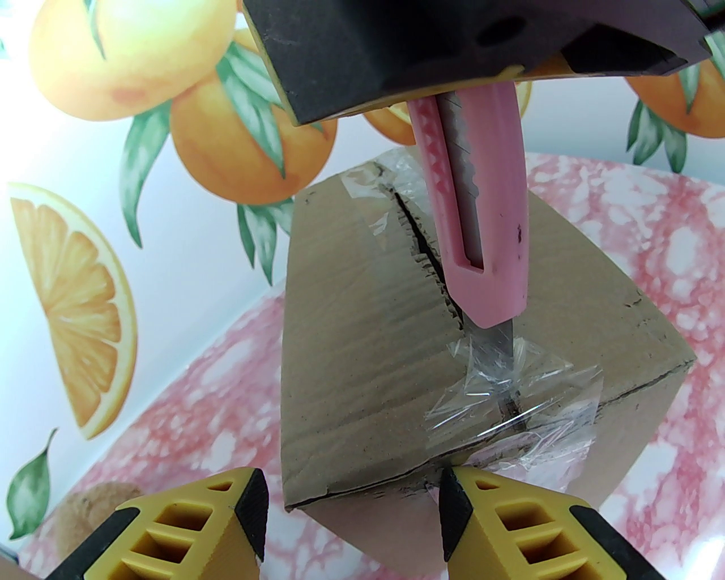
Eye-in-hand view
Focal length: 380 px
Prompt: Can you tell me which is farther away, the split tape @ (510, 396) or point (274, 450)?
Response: point (274, 450)

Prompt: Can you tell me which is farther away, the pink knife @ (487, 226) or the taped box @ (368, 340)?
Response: taped box

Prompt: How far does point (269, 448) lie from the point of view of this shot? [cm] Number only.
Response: 32.8

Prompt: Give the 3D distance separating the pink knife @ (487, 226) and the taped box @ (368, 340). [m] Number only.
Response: 0.064

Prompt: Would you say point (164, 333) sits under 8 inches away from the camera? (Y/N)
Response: N

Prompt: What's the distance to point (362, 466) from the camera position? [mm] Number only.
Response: 90

